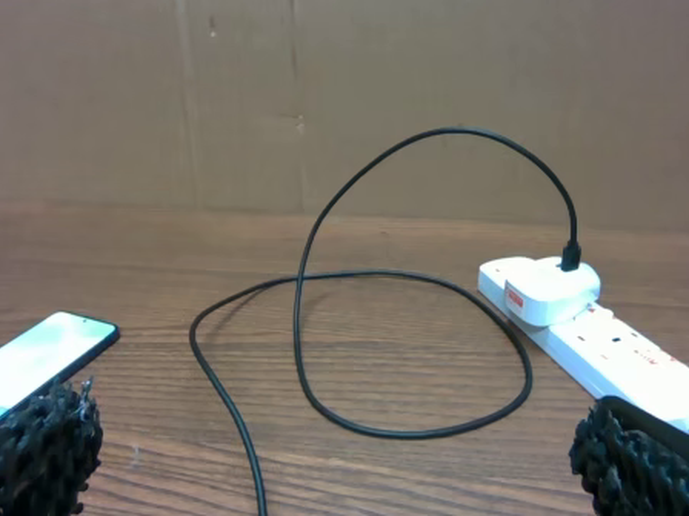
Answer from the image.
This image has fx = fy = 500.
How far away is the white adaptor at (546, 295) from the hand's fingertips? I need it in mm. Answer: Approximately 313 mm
How far away is the phone from the hand's fingertips? I need it in mm. Answer: Approximately 387 mm
